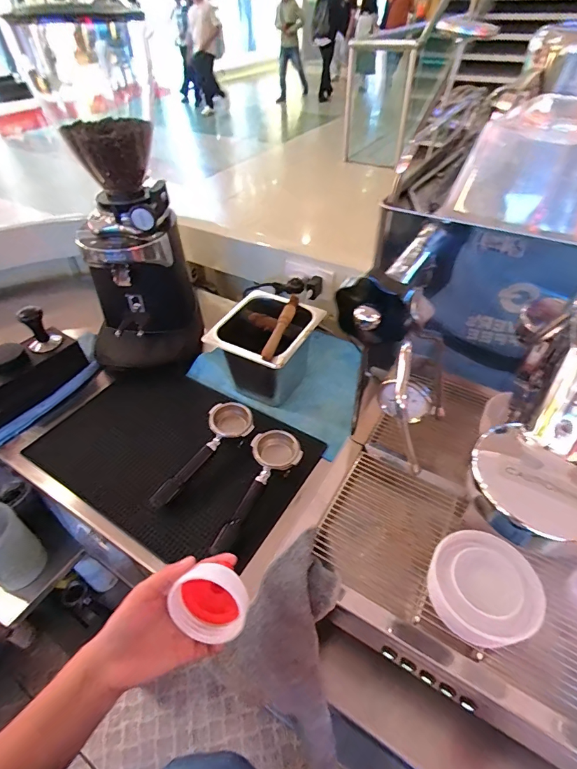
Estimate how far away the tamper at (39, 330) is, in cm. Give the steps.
Edges: (19, 310), (52, 351)
Real size: about 10.2 cm
Size in the image = sqrt((52 - 19)^2 + (351 - 310)^2) = 53 px
Focal length: about 390 px
Depth = focal length * real size / size in the image = 390 * 10.2 / 53 = 75.1 cm
